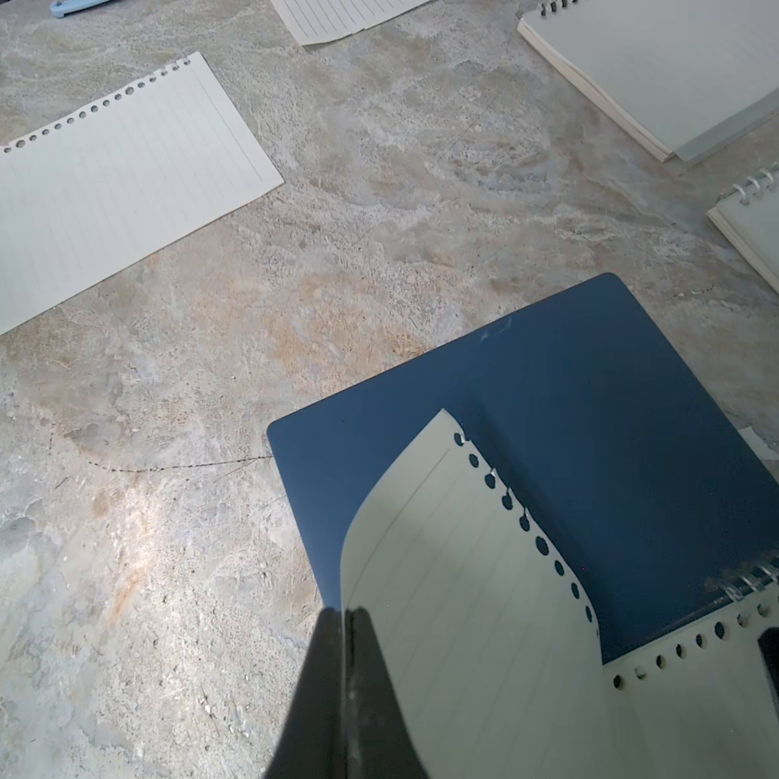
Input: Which statement about distance from the camera is true: the cream spiral notebook near (x=654, y=718) is nearer or the top lined page near (x=316, y=30) is nearer?
Output: the cream spiral notebook is nearer
Input: In a top-to-bottom list of what's in the photo, would the cream spiral notebook near (x=654, y=718) be placed ahead of the top lined page near (x=316, y=30)?
Output: no
Input: A person stands opposite the camera, facing it. Is 'reach right from the cream spiral notebook near (x=654, y=718)' the right advice for getting the top lined page near (x=316, y=30)?
Output: yes
Input: Should a hand pushing the cream spiral notebook near (x=654, y=718) toward the gripper rest on its right side, camera's view?
Output: yes
Input: Which fits the blank to make this true, closer to or farther from: 'the top lined page near (x=316, y=30) is ___ the camera than the cream spiral notebook near (x=654, y=718)'?
Output: farther from
